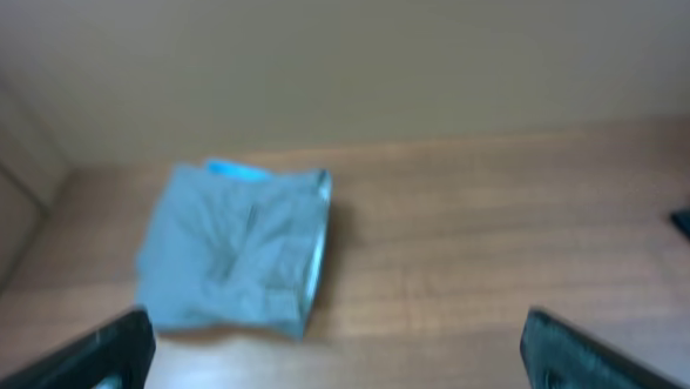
In this photo, does point 687,45 lie less than 0.4 m from the point the shot was taken from? Write 1 for yes and 0 for no. Answer: 0
How far back from the lens is point 256,138? Reply in plain English. Answer: The distance from the camera to point 256,138 is 0.731 m.
I want to know how far point 59,170 is from the camera. Reply in plain English. Answer: The z-distance from the camera to point 59,170 is 0.730 m.
Please compute the straight-line distance between point 169,26 and point 687,45. Reply in plain English. Answer: Point 169,26 and point 687,45 sit about 0.825 m from each other.
From where this photo was taken, how far away is point 169,26? Reply in plain English. Answer: Along the camera's viewing axis, point 169,26 is 0.554 m out.
Could you work out the distance between point 256,138 and point 303,344? Reply in plain English. Answer: Point 256,138 and point 303,344 are 0.398 m apart.
how far point 298,218 from point 239,193
Reply in plain English. Answer: A string stretched from point 298,218 to point 239,193 would measure 0.099 m.
Quick one: depth of point 298,218? Reply in plain English. Answer: From where the picture was taken, point 298,218 is about 0.533 m away.
